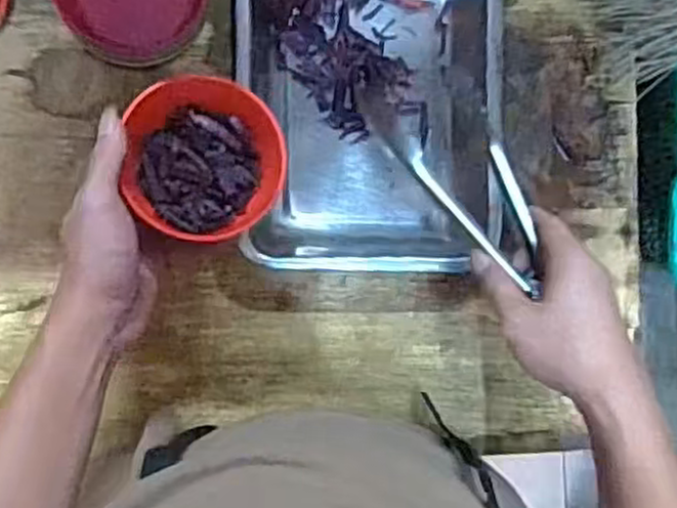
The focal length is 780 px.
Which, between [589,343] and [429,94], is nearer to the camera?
[589,343]

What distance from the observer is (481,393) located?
2.259 ft

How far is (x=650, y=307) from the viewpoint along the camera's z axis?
2.582ft

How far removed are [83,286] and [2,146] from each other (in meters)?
0.242

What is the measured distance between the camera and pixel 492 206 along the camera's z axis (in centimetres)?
65.5

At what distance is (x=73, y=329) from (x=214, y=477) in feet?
0.414

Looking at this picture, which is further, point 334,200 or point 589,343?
point 334,200

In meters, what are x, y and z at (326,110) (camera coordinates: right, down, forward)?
(-0.012, -0.125, 0.678)

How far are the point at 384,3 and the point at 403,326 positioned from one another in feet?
0.927

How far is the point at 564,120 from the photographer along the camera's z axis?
71.0 cm

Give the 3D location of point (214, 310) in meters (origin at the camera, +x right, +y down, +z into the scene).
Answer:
(-0.106, 0.048, 0.655)

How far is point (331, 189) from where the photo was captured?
0.687m

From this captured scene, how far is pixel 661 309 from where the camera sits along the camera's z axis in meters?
0.790

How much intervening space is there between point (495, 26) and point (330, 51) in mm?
141

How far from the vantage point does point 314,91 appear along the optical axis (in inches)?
26.59

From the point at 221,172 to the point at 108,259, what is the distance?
10.9 cm

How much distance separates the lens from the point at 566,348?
47.8 cm

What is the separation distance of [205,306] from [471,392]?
0.245 m

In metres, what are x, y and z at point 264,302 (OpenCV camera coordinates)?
(-0.064, 0.042, 0.661)

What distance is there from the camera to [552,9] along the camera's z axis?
70.1 centimetres
